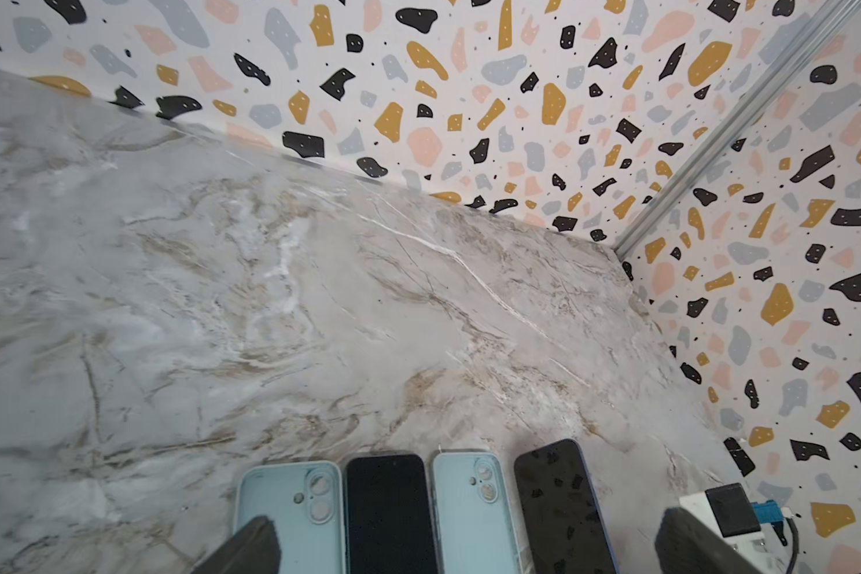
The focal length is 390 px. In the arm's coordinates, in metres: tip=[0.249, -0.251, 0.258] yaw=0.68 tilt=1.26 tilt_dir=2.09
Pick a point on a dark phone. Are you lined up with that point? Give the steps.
Dark phone: pixel (391, 542)
Where the gripper would land if lowered vertically: below the image
Gap right in the image ~ 0.056 m
Gap up in the image ~ 0.065 m
Image right, in the arm's axes = (cos(yaw), sin(yaw)) = (cos(0.68), sin(0.68)) = (0.778, 0.629)
Image up, in the arm's axes = (-sin(yaw), cos(yaw)) = (-0.629, 0.778)
Move = gap right * image right + gap up * image up = 0.056 * (0.778, 0.629) + 0.065 * (-0.629, 0.778) = (0.003, 0.086) m
Target = tip + move = (0.249, -0.251) + (0.003, 0.086) = (0.252, -0.165) m
Distance to move = sqrt(0.003**2 + 0.086**2) = 0.086 m
Lined up (within 0.02 m)? 0.086 >= 0.02, so no
